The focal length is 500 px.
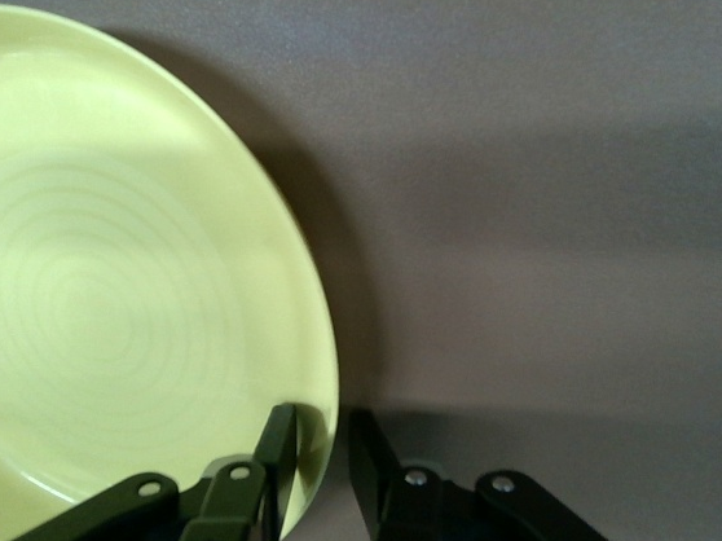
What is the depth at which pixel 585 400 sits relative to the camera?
0.134 metres

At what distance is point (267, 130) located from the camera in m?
0.132

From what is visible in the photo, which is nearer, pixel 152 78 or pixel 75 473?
pixel 152 78

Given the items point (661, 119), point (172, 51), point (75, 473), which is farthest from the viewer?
point (75, 473)

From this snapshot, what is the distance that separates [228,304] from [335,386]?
0.039 metres

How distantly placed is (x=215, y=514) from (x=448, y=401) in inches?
2.76

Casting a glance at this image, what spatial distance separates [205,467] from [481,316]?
0.104 metres

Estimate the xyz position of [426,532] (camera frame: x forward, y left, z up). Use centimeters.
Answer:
(9.4, -1.2, -4.9)

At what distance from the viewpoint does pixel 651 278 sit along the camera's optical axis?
4.75 inches

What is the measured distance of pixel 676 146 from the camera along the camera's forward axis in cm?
11.1

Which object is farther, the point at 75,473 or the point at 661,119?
the point at 75,473

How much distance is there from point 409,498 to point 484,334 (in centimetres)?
4.7

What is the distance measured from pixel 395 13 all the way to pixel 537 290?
0.076 metres

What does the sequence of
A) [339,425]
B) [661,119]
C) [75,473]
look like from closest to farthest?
[661,119] < [339,425] < [75,473]

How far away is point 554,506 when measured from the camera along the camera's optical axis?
0.346ft

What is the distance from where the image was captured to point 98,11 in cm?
13.3

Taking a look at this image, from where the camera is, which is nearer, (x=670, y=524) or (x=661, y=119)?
(x=661, y=119)

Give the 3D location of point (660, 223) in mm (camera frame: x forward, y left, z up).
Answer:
(116, -70, 11)

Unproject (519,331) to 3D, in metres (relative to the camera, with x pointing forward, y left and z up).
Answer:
(0.132, -0.042, -0.016)

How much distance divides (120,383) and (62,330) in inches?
1.04

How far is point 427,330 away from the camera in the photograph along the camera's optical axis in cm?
13.8

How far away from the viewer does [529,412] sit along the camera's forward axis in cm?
13.8

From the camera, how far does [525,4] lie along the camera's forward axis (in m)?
0.109
